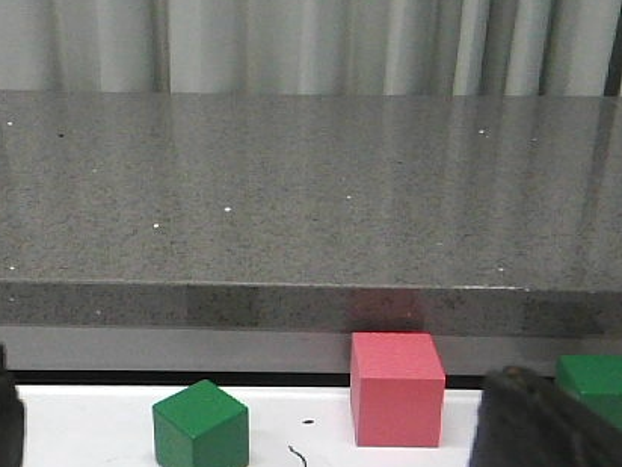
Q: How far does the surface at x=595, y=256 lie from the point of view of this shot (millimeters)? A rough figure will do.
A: 635 mm.
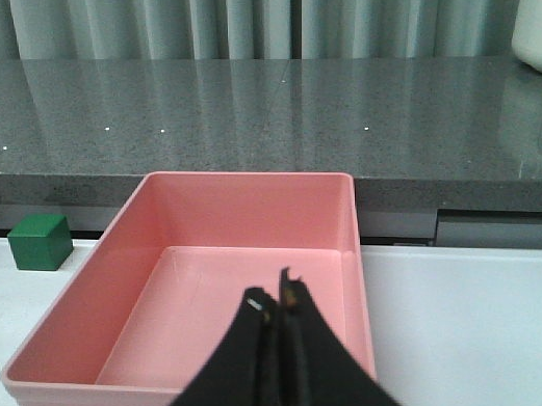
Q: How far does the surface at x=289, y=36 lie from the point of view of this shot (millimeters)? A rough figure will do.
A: 1157 mm.
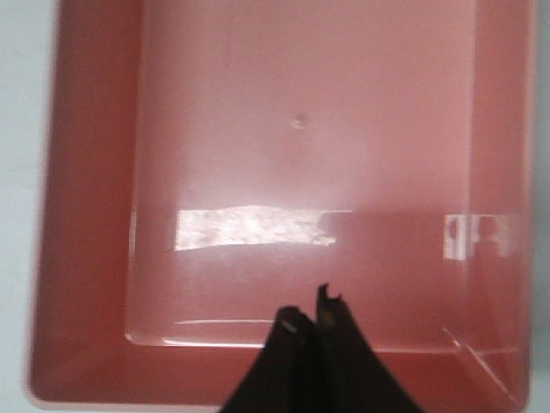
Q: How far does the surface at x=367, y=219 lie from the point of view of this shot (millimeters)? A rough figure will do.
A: 368 mm.
